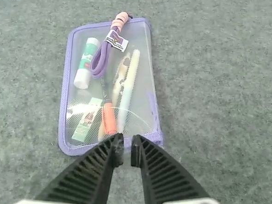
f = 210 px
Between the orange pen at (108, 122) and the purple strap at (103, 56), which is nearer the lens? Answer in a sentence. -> I'd say the orange pen.
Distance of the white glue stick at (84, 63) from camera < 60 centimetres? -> Yes.
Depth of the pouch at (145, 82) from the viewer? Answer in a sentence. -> The depth is 29.9 centimetres.
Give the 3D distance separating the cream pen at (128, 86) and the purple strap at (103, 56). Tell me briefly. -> Approximately 5.4 centimetres.
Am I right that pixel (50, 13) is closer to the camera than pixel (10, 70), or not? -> No.
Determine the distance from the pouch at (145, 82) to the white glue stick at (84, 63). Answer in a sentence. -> They're about 9.3 centimetres apart.
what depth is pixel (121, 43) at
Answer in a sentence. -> The camera is 32.9 centimetres from pixel (121, 43).
